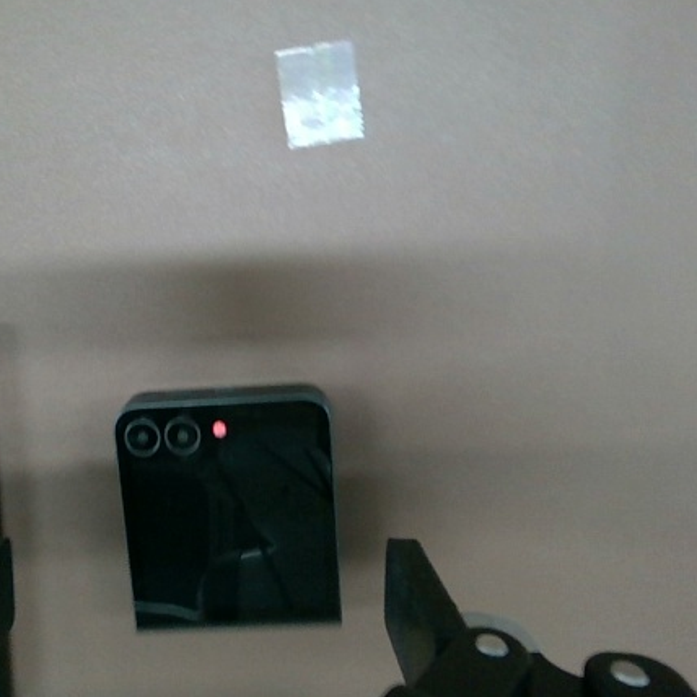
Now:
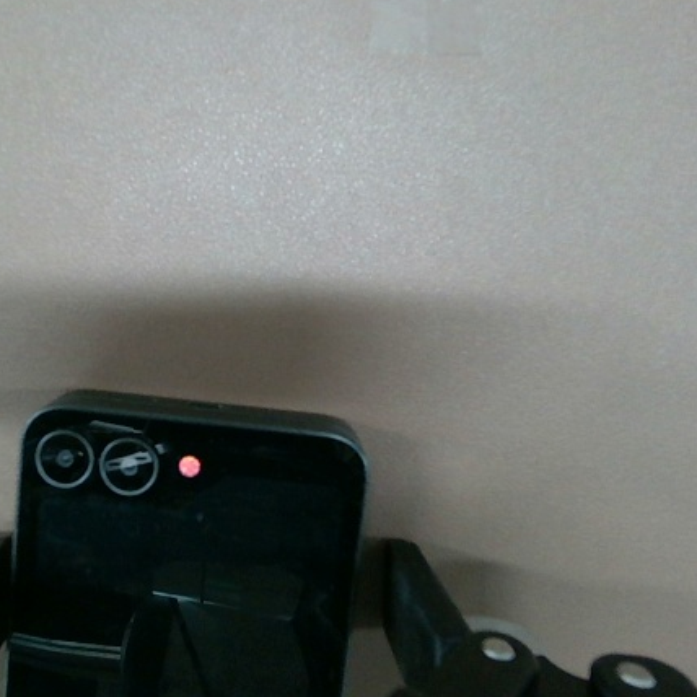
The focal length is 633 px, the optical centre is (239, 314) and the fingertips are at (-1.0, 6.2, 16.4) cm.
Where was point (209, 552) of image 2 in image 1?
[242, 487]
